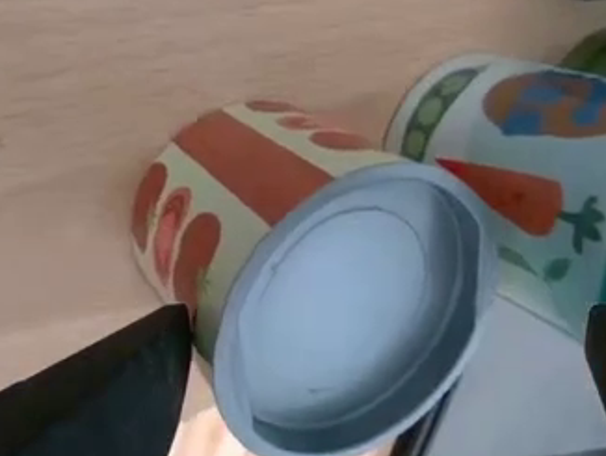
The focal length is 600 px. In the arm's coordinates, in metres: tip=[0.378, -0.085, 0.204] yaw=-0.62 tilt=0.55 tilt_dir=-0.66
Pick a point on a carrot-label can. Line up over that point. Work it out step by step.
Carrot-label can: pixel (569, 220)
Spot straight below the gripper: (351, 290)
Error right in the picture ≈ 0.043 m
Error up in the picture ≈ 0.011 m
Picture right, in the arm's axes = (cos(yaw), sin(yaw)) = (cos(-0.62), sin(-0.62)) = (0.814, -0.581)
Picture up, in the arm's axes = (-sin(yaw), cos(yaw)) = (0.581, 0.814)
Move = error right × picture right + error up × picture up = 0.043 × (0.814, -0.581) + 0.011 × (0.581, 0.814) = (0.041, -0.016) m
New position = tip + move = (0.378, -0.085) + (0.041, -0.016) = (0.419, -0.101) m
Length of the move = √(0.041² + (-0.016)²) = 0.044 m
Lined up before moving (within 0.02 m)? 0.044 ≥ 0.02, so no
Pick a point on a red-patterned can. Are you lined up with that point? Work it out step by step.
Red-patterned can: pixel (311, 283)
Spot straight below the gripper: (351, 290)
Error right in the picture ≈ -0.010 m
Error up in the picture ≈ 0.004 m
Picture right, in the arm's axes = (cos(yaw), sin(yaw)) = (cos(-0.62), sin(-0.62)) = (0.814, -0.581)
Picture up, in the arm's axes = (-sin(yaw), cos(yaw)) = (0.581, 0.814)
Move = error right × picture right + error up × picture up = -0.010 × (0.814, -0.581) + 0.004 × (0.581, 0.814) = (-0.006, 0.009) m
New position = tip + move = (0.378, -0.085) + (-0.006, 0.009) = (0.372, -0.076) m
Length of the move = √((-0.006)² + 0.009²) = 0.011 m
Lined up (within 0.02 m)? 0.011 < 0.02, so yes
